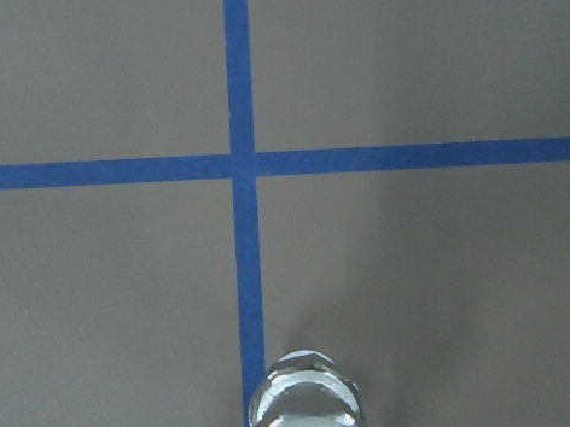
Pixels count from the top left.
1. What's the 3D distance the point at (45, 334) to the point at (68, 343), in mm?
roughly 11 millimetres
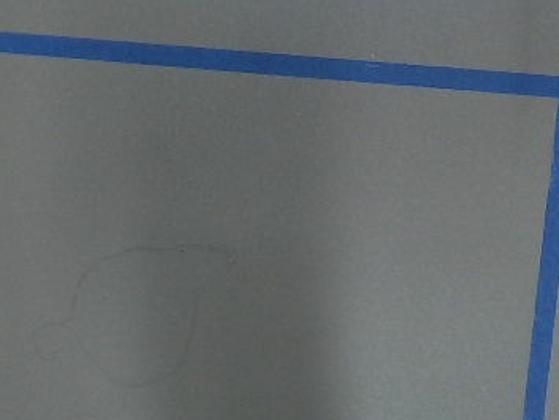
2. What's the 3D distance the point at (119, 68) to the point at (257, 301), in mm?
roughly 131 millimetres
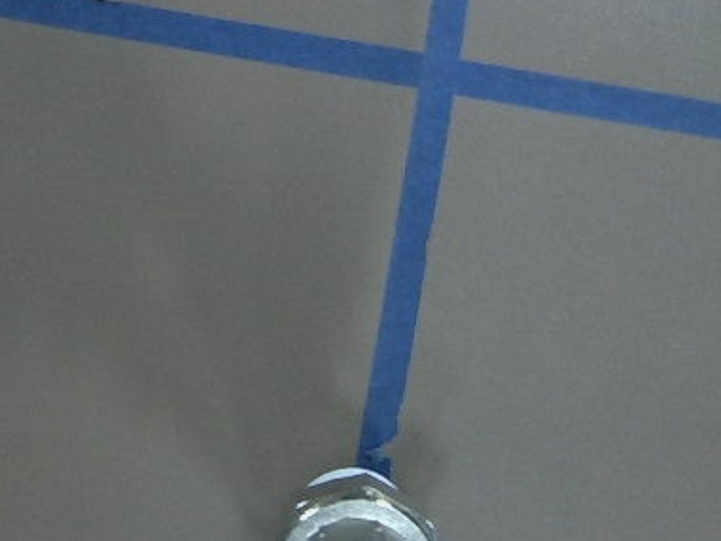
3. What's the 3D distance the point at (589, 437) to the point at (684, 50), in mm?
roughly 111 millimetres
